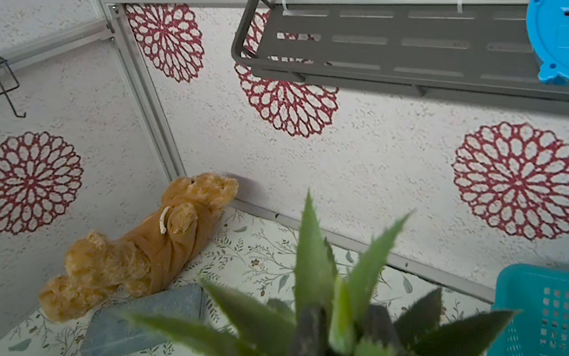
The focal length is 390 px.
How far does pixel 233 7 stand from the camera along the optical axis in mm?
611

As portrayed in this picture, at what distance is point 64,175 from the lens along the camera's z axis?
32.87 inches

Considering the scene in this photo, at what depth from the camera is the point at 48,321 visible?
75.5cm

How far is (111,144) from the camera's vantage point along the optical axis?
0.890 meters

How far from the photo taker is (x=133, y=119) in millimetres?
911

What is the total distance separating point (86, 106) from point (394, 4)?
0.660 meters

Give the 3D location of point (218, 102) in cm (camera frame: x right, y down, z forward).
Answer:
(-12.2, -14.0, 77.5)

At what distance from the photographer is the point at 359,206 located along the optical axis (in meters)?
0.692

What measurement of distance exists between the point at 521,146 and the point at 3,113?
81.2 centimetres

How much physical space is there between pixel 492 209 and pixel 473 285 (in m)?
0.130

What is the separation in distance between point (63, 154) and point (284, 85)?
0.460 meters

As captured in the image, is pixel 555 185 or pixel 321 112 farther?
pixel 321 112

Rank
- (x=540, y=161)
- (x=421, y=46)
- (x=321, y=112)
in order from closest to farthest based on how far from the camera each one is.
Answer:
1. (x=421, y=46)
2. (x=540, y=161)
3. (x=321, y=112)

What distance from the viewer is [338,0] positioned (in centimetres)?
44.6

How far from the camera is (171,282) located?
2.389 ft

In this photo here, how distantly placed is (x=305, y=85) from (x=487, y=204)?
0.316m

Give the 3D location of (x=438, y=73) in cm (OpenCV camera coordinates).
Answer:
(15.3, -9.6, 36.1)

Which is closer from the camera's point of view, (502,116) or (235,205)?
(502,116)

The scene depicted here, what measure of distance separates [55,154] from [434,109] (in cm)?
69.8

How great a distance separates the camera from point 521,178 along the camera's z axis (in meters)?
0.471

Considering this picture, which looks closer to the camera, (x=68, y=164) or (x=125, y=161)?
(x=68, y=164)

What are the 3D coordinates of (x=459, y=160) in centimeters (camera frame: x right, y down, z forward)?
(24.2, -2.3, 51.4)

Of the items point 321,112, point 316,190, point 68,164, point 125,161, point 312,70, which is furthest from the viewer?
point 125,161
